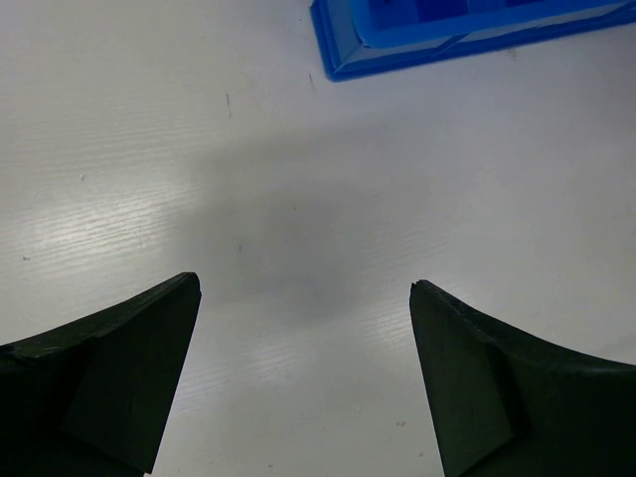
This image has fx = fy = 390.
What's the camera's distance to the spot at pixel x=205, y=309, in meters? about 0.289m
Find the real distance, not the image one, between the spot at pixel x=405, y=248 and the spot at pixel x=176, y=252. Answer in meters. about 0.181m
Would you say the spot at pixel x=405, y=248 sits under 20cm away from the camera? no
